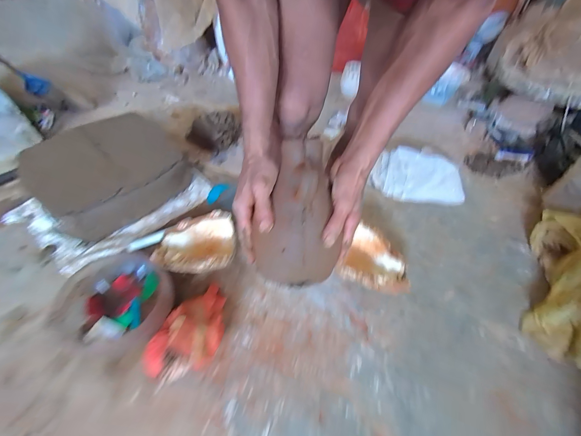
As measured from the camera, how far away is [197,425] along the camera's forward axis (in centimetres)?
58.8

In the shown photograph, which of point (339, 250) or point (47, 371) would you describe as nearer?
point (339, 250)

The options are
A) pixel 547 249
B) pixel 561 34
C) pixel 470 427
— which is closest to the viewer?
pixel 470 427

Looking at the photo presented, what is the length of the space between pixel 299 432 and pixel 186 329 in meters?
0.339

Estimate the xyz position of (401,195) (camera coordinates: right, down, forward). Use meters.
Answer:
(0.417, -0.084, 1.019)

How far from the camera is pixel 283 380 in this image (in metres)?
0.659

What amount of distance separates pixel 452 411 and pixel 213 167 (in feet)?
3.503

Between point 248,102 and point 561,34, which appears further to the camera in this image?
point 561,34

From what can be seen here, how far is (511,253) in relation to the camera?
0.936 m

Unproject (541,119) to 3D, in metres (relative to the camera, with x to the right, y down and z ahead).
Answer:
(1.228, -0.484, 1.324)

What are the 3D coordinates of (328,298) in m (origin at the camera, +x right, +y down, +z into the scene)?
(0.111, 0.235, 0.792)

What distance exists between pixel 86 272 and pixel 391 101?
0.802m

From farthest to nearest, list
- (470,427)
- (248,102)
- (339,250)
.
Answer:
(470,427)
(339,250)
(248,102)

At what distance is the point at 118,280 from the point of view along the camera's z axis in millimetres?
760

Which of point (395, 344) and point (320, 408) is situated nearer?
point (320, 408)

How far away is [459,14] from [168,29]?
1522 millimetres

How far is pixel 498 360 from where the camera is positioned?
71.0 cm

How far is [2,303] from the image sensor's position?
73.8 cm

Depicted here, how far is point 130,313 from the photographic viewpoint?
0.706 metres

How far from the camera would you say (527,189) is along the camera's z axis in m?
1.141

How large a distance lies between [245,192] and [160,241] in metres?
0.600

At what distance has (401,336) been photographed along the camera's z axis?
73.9 cm

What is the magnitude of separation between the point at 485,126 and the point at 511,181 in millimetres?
309
